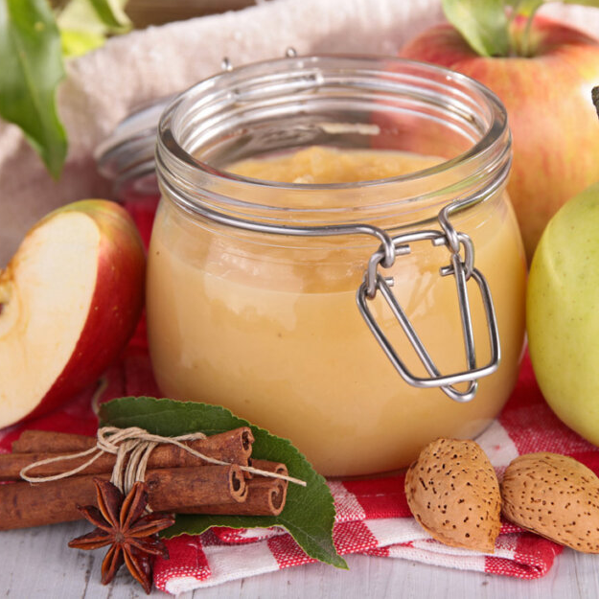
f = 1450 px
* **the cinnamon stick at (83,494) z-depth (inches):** 13.7
